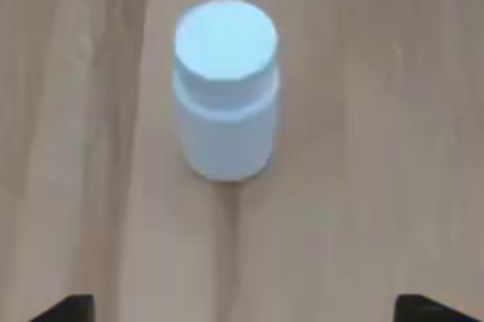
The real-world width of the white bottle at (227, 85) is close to 0.038 meters.
